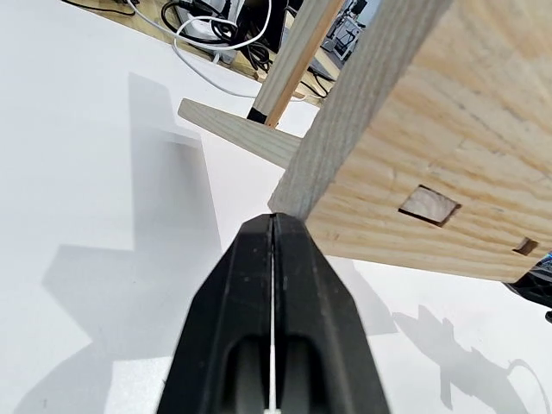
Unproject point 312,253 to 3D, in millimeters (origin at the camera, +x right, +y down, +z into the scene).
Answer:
(11, 11, 72)

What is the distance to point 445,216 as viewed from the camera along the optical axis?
0.389ft

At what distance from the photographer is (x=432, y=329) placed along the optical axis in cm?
31.1

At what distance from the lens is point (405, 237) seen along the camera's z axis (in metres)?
0.122

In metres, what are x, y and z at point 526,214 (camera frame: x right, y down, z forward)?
(0.129, 0.000, 0.133)

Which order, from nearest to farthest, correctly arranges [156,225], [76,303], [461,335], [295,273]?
[295,273] < [76,303] < [156,225] < [461,335]

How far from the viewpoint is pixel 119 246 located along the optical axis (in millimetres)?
175

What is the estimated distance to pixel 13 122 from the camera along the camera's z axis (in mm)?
188

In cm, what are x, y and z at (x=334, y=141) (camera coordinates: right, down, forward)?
(2.1, -2.6, 9.1)

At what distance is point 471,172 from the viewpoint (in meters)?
0.103

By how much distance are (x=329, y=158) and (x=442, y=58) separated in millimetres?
42

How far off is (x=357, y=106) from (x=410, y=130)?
0.019m

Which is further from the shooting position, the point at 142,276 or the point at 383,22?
the point at 142,276

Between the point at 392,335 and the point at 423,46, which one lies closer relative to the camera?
the point at 423,46

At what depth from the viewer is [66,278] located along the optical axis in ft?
0.488

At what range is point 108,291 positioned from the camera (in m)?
0.155

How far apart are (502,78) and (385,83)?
40mm

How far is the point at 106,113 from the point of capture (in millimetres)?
243

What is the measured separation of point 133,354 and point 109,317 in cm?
2.4

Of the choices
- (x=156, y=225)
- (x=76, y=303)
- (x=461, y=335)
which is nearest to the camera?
(x=76, y=303)

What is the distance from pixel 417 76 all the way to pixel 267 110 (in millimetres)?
133

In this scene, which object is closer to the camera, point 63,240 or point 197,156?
point 63,240
